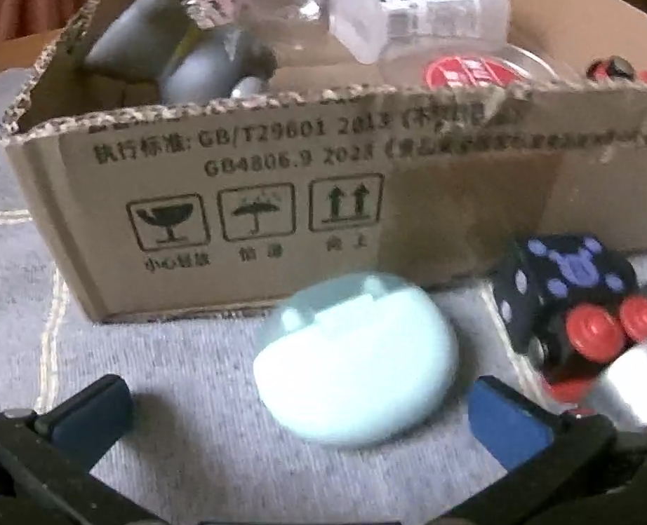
[INFO] cardboard box (x, y): (376, 200)
[INFO] pale blue case visible: YES
[INFO] depth at pixel (377, 169): 13.4 cm
[INFO] the black-and-red cube camera distance: 14.3 cm
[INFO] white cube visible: NO
